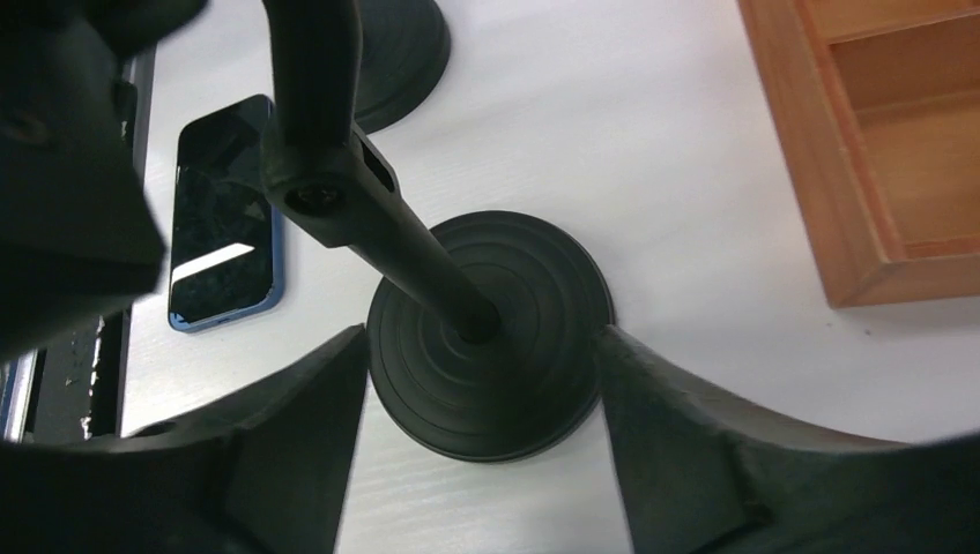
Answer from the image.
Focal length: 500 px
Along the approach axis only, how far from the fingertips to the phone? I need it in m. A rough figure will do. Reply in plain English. In the gripper's forward direction, the gap from the tips to the phone measures 0.11 m.
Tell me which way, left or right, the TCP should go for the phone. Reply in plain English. The side of the gripper that the phone is on is the left.
